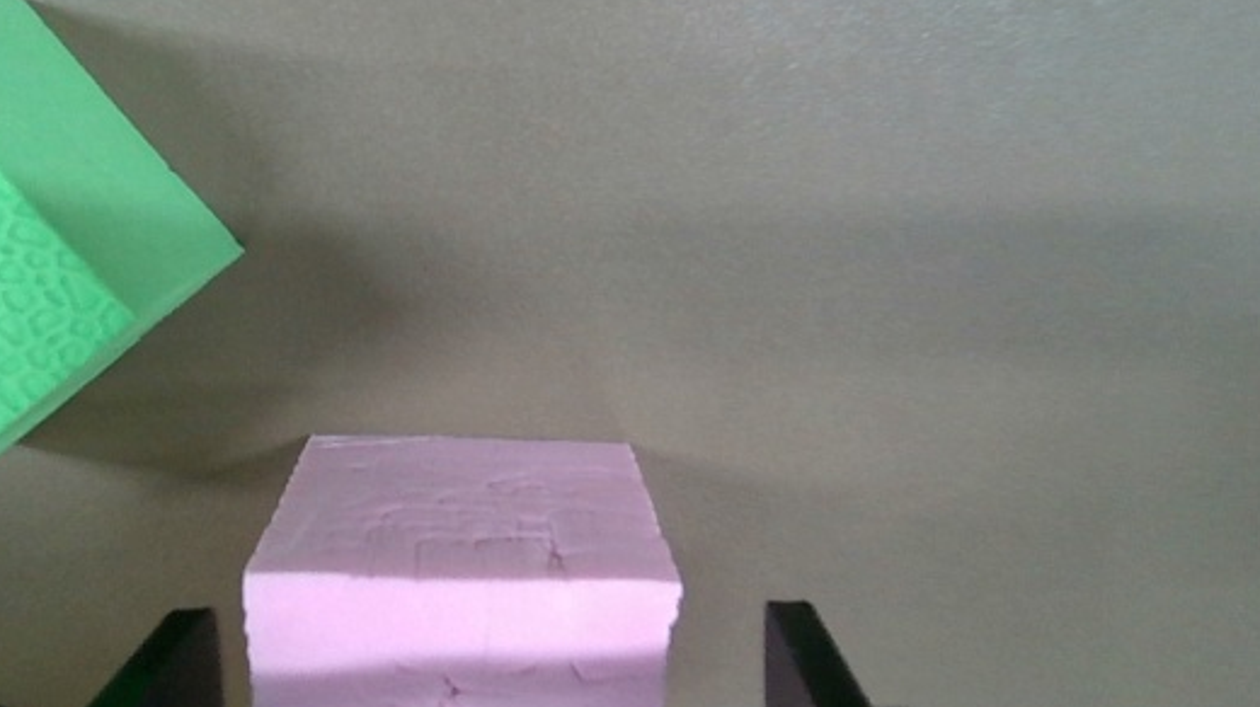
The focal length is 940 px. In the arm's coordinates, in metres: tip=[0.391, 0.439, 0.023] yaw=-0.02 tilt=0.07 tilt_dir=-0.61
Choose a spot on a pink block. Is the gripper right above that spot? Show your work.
Pink block: pixel (461, 604)
Spot straight below the gripper: (494, 623)
Gap right in the image ~ -0.004 m
Gap up in the image ~ 0.022 m
Image right, in the arm's axes = (cos(yaw), sin(yaw)) = (cos(-0.02), sin(-0.02)) = (1.000, -0.020)
Image up, in the arm's axes = (-sin(yaw), cos(yaw)) = (0.020, 1.000)
Move = gap right * image right + gap up * image up = -0.004 * (1.000, -0.020) + 0.022 * (0.020, 1.000) = (-0.004, 0.022) m
Target = tip + move = (0.391, 0.439) + (-0.004, 0.022) = (0.387, 0.461) m
Length of the move = sqrt((-0.004)**2 + 0.022**2) = 0.022 m
Lined up (within 0.02 m)? 0.022 >= 0.02, so no
